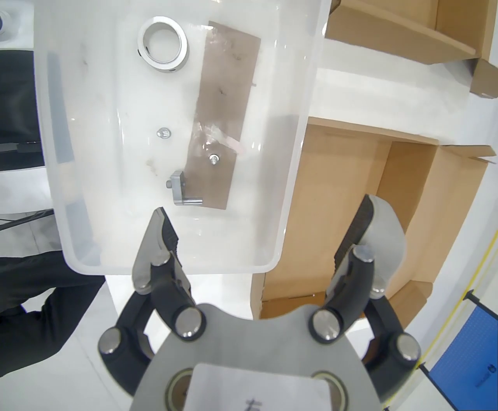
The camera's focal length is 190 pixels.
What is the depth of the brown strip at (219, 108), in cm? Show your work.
Actual size ≈ 21.0 cm
Endpoints: (199, 205), (236, 30)
Size in pixels = √((236 − 199)² + (205 − 30)²) = 179 px
Distance from the camera = focal length × actual size ÷ size in pixels = 190 × 21.0 ÷ 179 = 22.3 cm
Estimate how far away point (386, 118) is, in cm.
27.8
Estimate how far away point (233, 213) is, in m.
0.274
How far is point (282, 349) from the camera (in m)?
0.053
